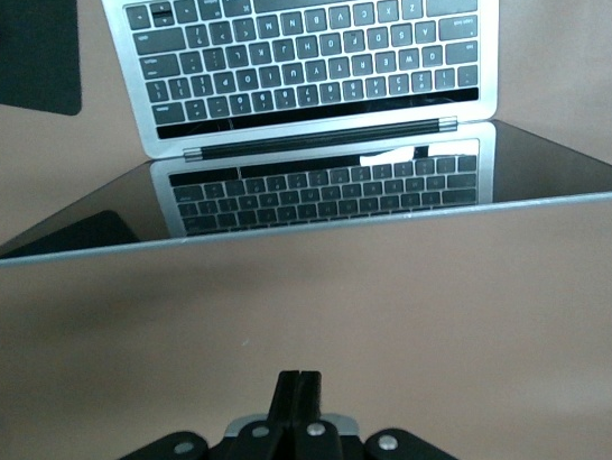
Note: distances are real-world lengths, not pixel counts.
Prompt: I want to know how far the spot at <380, 28> is from the spot at <305, 25>. Tell me briefly.
Response: Straight line: 0.059m.

Prompt: Is distance camera to the spot at <305, 25> smaller than 0.7m? Write 1 for yes and 0 for no.
Response: 1

Prompt: Does the gap between the lens and the spot at <380, 28> exceed 0.18m? Write 1 for yes and 0 for no.
Response: 1

Prompt: How far do you reckon the spot at <549, 18> is from the spot at <430, 399>? Tell me briefly.
Response: approx 0.390m

